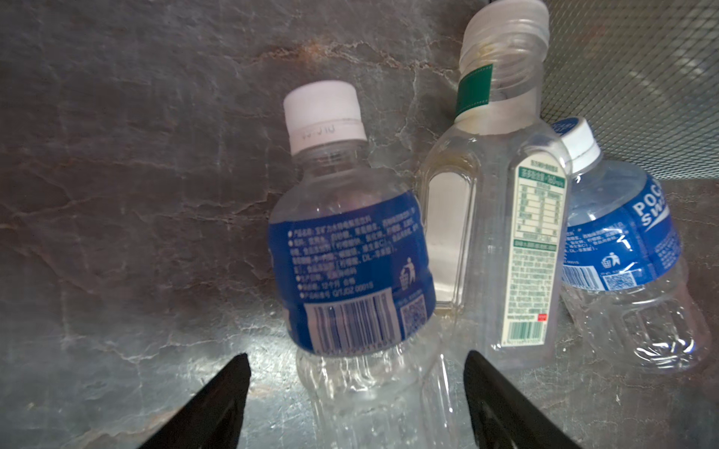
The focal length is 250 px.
How far from the camera would you say the blue-labelled bottle at column 630, row 249 is (mm)? Answer in JSON.
Answer:
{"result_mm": 132}
I want to know how far the spot at pixel column 403, row 262 is from the camera. In mm, please. Answer in JSON.
Answer:
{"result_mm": 84}
Is the distance from the camera to the spot at pixel column 631, row 283 smaller than the distance from the camera to the spot at pixel column 534, row 285? Answer in JSON.
Answer:
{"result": false}
What's the distance to the spot at pixel column 259, row 268 from the camera position (mm)? Answer in JSON.
Answer:
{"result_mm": 129}
The spot at pixel column 447, row 39: more than 66 millimetres from the lens or not? Answer in JSON.
Answer:
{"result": true}
Please report the distance between the lens and the spot at pixel column 180, row 232. In mm, please. Answer in JSON.
Answer:
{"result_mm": 117}
